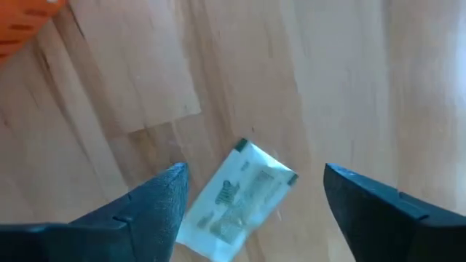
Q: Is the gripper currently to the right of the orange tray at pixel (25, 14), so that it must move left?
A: yep
